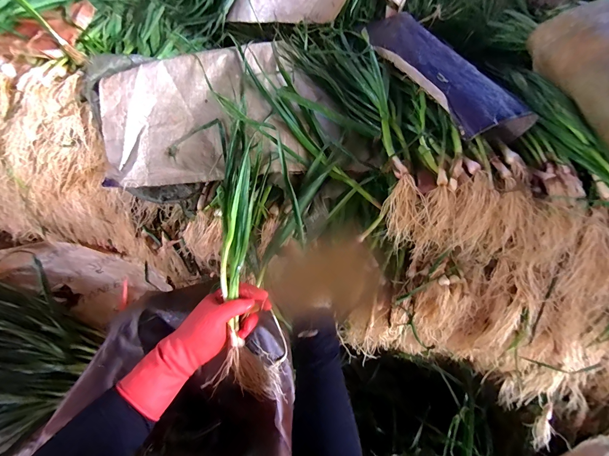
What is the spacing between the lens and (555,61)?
503mm

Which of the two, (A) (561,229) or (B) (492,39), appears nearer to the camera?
(A) (561,229)

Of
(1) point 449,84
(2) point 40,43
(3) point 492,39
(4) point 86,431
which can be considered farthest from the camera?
(3) point 492,39

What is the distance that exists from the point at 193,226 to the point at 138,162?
6.22 inches

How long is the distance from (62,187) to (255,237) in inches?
15.49

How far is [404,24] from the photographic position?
2.050 feet

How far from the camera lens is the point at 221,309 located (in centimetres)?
39.1

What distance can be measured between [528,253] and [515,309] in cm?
8.5

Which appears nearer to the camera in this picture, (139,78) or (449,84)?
(449,84)

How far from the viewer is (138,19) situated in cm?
69.7

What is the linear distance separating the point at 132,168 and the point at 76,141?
0.406 ft

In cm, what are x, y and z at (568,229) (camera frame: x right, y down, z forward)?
(36.9, 0.2, 40.9)

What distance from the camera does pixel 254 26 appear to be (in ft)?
2.606

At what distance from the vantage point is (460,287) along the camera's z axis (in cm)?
46.3

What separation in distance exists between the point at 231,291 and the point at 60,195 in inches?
17.53

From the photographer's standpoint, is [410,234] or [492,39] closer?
[410,234]

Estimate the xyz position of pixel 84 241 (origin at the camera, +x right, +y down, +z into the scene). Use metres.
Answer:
(-0.572, 0.035, 0.761)

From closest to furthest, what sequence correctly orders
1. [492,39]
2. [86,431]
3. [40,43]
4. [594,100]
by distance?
[86,431] < [594,100] < [40,43] < [492,39]

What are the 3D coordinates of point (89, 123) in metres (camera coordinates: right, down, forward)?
(-0.399, -0.193, 0.543)

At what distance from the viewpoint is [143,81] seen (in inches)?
22.39

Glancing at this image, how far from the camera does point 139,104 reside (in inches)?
22.01

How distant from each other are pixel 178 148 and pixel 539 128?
2.079ft

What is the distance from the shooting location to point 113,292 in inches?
31.59
